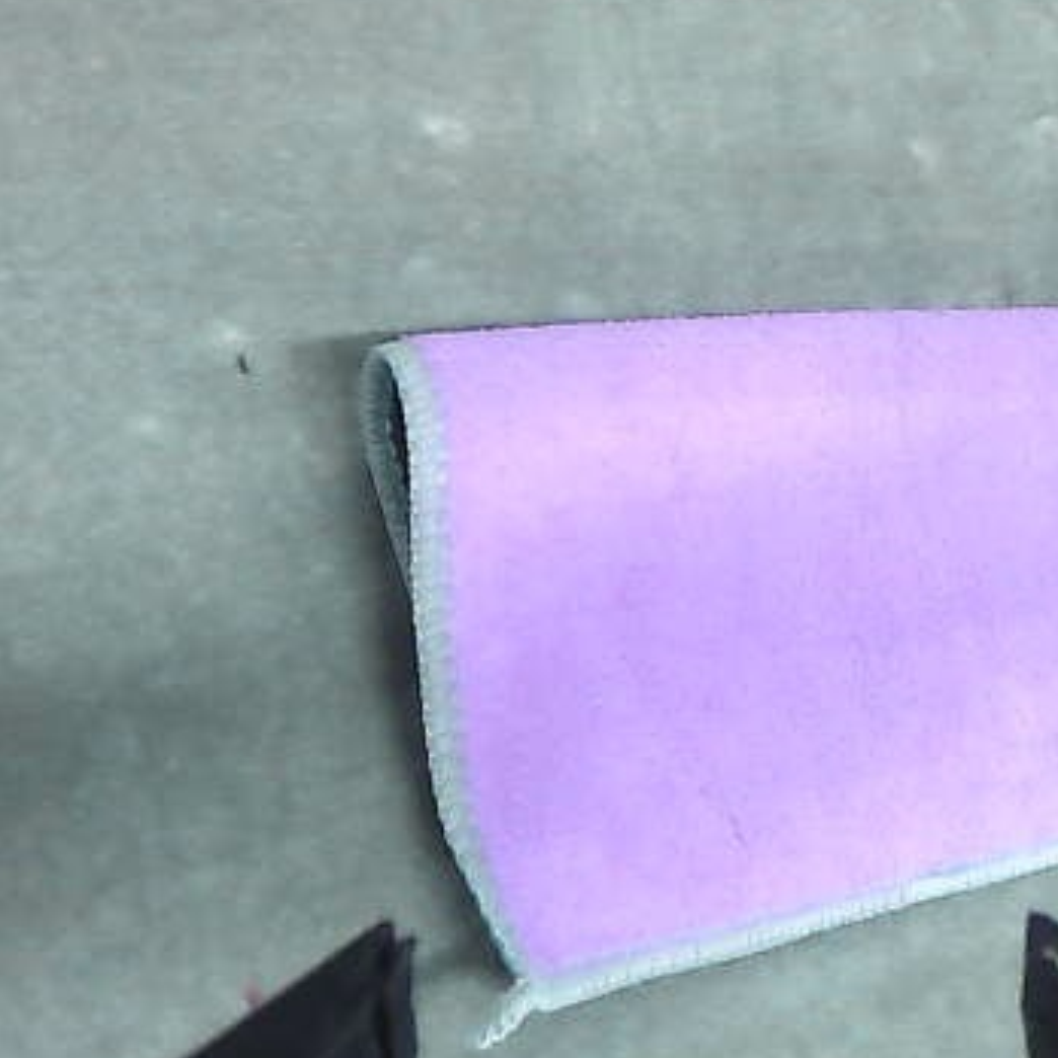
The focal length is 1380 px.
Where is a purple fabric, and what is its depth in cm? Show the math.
Location: (840, 606)
Edge pixels: (841, 314), (893, 895)
Span in the image = sqrt((893 - 841)^2 + (895 - 314)^2) = 583 px
Real span ≈ 12.6 cm
Distance from the camera = focal length * real span / span in the image = 1380 * 12.6 / 583 = 29.8 cm
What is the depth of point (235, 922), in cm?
23.4
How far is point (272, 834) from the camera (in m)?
0.240
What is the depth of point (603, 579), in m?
0.265
